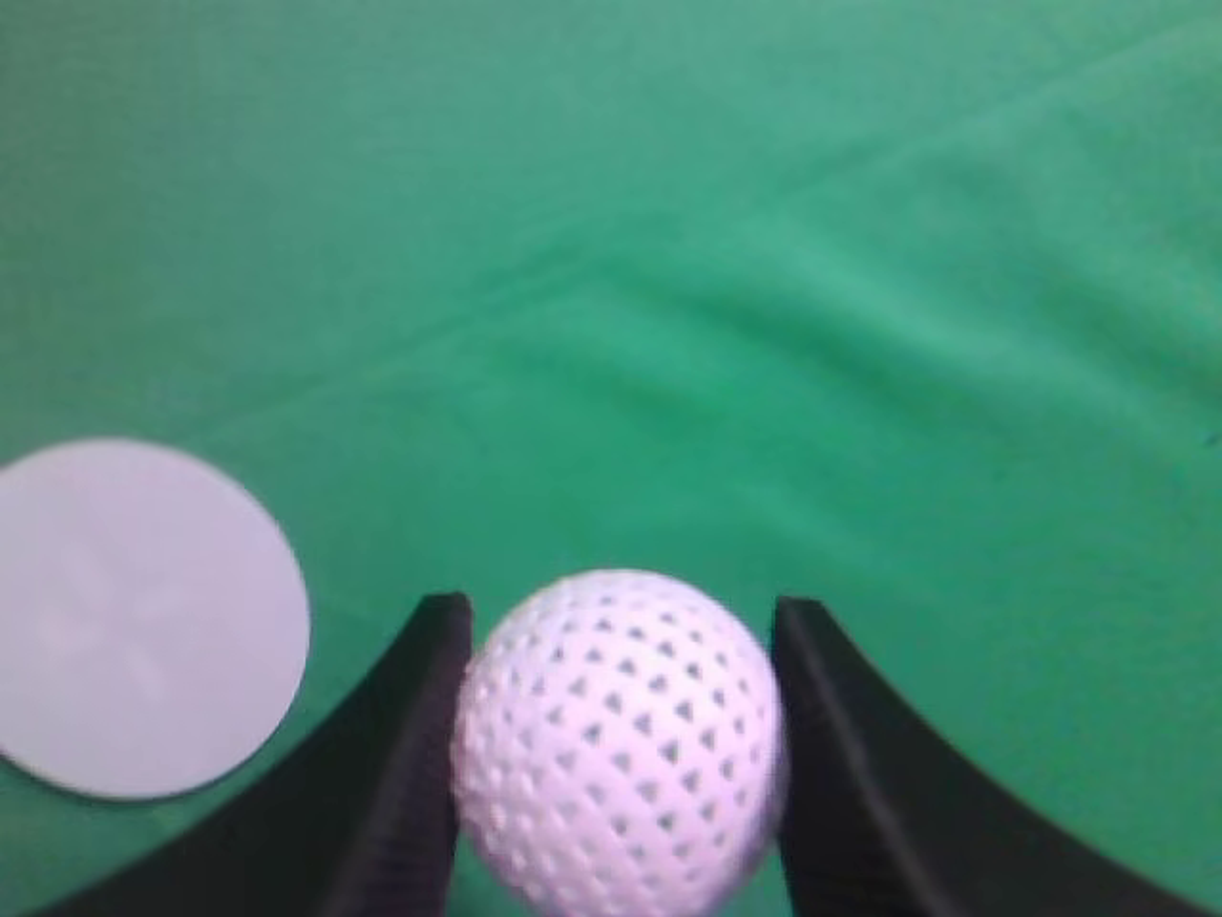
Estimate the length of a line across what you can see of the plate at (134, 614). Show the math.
Real span ~ 11.3 cm
Edges: (155, 446), (155, 797)
Apparent span = 797 - 446 = 351 px
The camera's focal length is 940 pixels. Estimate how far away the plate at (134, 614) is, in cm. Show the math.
Depth = focal length * real span / apparent span = 940 * 11.3 / 351 = 30.3 cm
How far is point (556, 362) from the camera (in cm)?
27.2
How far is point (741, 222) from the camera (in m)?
0.26
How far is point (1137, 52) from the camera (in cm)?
24.0
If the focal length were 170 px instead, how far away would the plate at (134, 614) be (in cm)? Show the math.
Depth = focal length * real span / apparent span = 170 * 11.3 / 351 = 5.5 cm
